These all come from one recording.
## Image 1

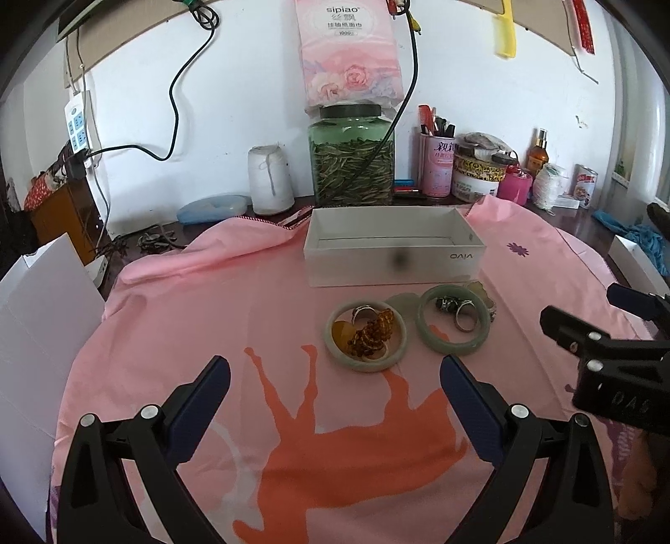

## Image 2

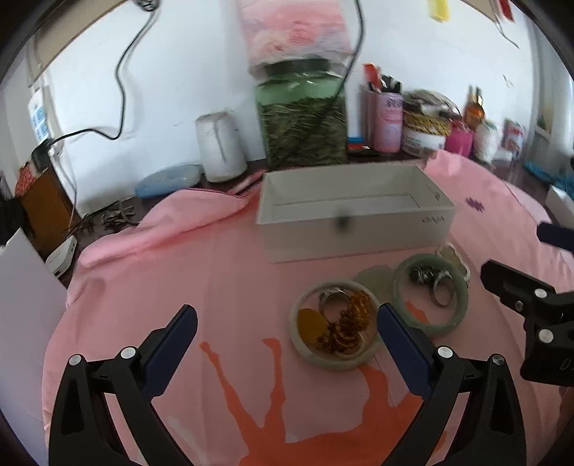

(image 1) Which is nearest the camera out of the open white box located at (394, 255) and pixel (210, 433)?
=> pixel (210, 433)
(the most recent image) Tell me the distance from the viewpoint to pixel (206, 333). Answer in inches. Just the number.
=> 6.2
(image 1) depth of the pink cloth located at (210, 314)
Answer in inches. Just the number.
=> 9.7
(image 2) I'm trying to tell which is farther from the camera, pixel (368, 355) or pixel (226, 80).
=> pixel (226, 80)
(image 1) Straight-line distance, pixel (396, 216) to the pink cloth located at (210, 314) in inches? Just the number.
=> 9.8
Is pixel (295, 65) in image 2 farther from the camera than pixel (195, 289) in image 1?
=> No
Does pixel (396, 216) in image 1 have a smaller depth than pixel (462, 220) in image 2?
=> No
